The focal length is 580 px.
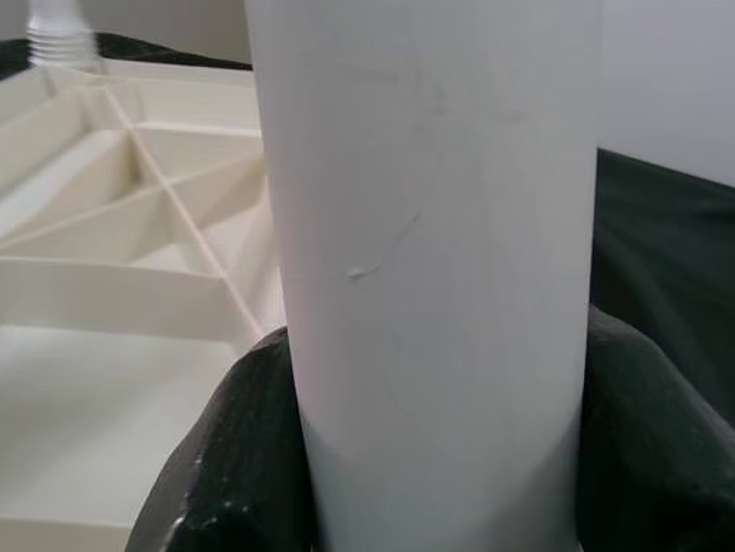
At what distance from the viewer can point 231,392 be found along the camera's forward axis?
0.070m

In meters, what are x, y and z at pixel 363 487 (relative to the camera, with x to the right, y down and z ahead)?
(0.000, 0.024, 0.065)

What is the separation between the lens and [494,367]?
5.9cm

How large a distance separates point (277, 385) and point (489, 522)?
0.029m

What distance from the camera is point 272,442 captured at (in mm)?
62

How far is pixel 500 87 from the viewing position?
55 mm

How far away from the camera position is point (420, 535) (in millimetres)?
65

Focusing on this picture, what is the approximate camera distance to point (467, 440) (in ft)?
0.198

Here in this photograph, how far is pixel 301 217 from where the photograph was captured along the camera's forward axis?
0.203 ft

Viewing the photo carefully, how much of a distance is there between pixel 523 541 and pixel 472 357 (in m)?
0.025

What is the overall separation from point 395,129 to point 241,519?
0.041m

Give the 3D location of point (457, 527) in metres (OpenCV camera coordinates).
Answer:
(0.010, 0.028, 0.064)

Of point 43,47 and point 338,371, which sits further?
point 43,47

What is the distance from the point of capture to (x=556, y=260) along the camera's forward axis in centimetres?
6.0

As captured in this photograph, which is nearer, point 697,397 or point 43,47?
point 697,397

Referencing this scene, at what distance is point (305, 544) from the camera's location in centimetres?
7.0

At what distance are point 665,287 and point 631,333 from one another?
35.4cm

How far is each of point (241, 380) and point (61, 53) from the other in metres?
0.456

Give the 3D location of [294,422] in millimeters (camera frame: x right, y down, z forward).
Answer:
(-9, 17, 67)

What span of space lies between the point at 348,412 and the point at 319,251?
18 mm

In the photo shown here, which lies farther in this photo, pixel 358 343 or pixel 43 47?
pixel 43 47
